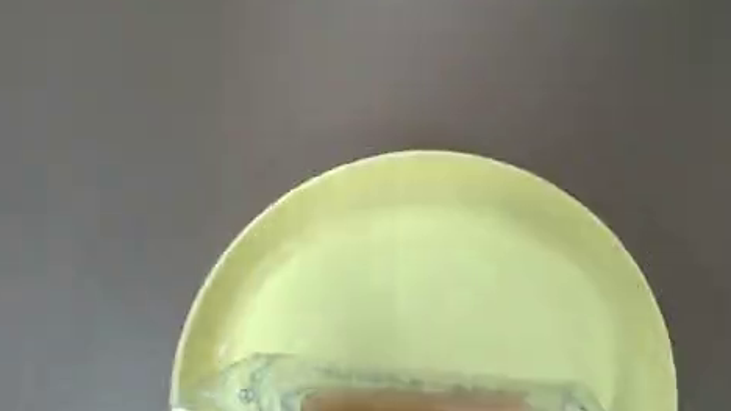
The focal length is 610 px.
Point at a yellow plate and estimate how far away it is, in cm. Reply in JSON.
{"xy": [403, 260], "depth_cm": 23.9}
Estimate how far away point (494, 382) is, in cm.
23.6
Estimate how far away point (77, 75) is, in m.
0.24
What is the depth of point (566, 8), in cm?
25.8
